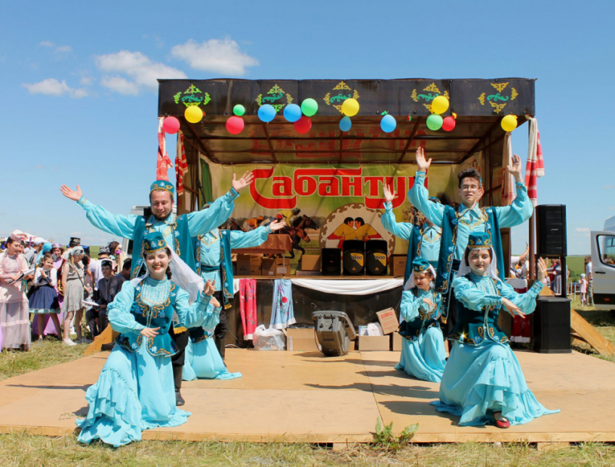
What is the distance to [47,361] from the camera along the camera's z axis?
20.2ft

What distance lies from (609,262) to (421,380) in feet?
24.7

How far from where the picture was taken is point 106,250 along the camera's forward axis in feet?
29.1

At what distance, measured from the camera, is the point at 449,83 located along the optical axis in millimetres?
7367

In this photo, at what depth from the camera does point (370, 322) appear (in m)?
7.53

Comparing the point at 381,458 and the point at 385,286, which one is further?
the point at 385,286

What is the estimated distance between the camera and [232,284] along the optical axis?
5.59m

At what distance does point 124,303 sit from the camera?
3.31m

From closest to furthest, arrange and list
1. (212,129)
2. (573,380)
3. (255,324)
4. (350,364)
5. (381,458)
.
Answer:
(381,458)
(573,380)
(350,364)
(255,324)
(212,129)

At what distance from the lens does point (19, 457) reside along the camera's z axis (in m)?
2.90

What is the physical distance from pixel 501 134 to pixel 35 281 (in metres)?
7.52

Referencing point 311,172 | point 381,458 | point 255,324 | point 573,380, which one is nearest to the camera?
point 381,458

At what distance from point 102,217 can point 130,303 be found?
4.09 ft

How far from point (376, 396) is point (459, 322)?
1107 mm

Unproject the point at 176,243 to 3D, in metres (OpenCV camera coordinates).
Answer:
(-1.07, 0.09, 4.26)

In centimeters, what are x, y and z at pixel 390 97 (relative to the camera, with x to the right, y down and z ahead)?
(119, -195, 743)

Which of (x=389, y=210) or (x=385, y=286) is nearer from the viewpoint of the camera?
(x=389, y=210)

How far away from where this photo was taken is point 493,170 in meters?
8.84

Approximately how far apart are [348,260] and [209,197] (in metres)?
3.17

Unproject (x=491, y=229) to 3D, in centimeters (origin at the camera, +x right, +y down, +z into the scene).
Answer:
(149, -3, 421)

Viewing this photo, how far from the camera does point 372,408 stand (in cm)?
390

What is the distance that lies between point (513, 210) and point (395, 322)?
346 centimetres

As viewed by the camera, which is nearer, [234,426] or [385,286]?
[234,426]
